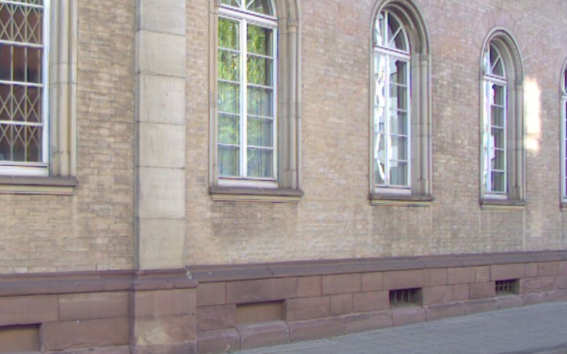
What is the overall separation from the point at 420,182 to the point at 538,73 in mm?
4393

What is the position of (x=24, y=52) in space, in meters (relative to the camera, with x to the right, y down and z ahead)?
(-2.95, -1.38, 7.67)

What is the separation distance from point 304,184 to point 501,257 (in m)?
5.12

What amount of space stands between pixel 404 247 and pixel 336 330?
2.17 meters

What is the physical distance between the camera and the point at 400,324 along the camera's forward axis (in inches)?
389

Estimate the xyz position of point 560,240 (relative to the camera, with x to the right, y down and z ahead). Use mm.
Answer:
(5172, 1198, 14777)

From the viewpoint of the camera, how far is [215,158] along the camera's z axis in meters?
8.49

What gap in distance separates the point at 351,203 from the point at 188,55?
3.36 metres

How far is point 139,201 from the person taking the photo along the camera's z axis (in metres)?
6.75

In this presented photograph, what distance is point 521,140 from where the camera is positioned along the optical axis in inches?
537

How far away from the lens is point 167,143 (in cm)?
694

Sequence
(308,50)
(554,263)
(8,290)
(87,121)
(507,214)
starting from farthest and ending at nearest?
1. (554,263)
2. (507,214)
3. (308,50)
4. (87,121)
5. (8,290)

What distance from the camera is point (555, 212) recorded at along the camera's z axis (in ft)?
48.1

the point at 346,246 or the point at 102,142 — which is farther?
the point at 346,246

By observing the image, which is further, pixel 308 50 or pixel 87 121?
pixel 308 50

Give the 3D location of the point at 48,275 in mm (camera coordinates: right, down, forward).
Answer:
(-2158, 875, 6175)

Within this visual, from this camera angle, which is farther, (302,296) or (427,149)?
(427,149)

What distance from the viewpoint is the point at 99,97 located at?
6628 mm

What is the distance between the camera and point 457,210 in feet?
39.2

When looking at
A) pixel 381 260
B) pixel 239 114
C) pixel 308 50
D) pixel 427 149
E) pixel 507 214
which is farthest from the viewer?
pixel 507 214

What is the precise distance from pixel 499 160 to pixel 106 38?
8799 mm

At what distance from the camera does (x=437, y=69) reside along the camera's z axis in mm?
11626

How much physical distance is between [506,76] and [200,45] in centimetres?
745
